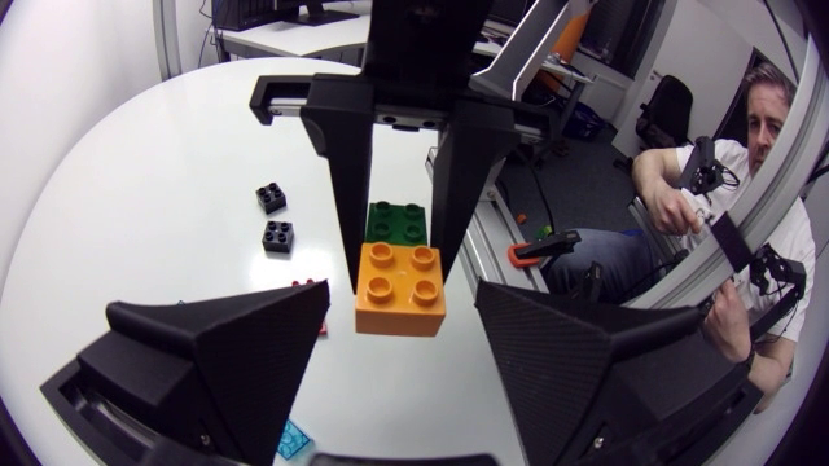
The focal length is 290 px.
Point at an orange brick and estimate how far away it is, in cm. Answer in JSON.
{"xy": [398, 288], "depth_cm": 11.1}
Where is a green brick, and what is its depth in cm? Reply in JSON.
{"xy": [394, 223], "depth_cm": 13.7}
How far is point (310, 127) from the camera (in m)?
0.121
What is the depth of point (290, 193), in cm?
39.0
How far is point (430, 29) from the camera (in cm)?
10.2
